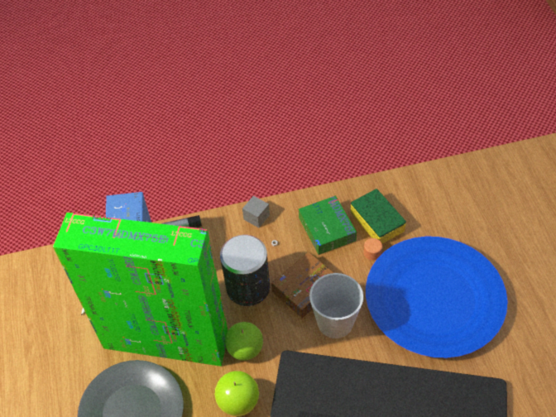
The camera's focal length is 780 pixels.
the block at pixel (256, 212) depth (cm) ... 136
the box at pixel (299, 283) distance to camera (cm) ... 128
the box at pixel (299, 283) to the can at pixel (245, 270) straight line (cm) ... 12
